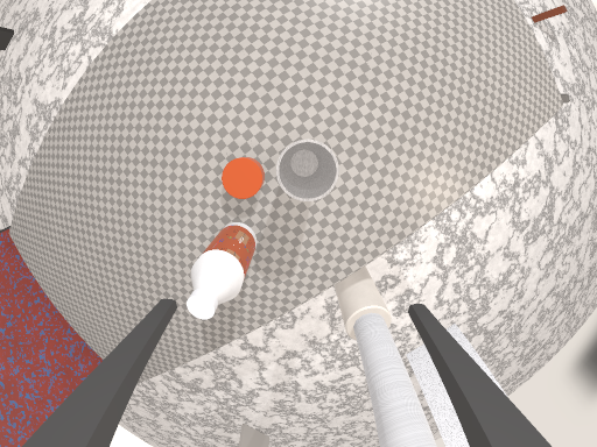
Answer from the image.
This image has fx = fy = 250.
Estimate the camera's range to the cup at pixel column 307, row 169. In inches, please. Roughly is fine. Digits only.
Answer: 14
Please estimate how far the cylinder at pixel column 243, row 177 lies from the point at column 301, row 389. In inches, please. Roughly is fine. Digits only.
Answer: 83
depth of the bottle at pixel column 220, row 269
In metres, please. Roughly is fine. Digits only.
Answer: 0.26
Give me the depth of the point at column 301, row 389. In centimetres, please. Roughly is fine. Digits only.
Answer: 183
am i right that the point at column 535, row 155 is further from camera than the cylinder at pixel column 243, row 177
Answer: Yes.
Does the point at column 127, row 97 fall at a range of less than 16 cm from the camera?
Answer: No.
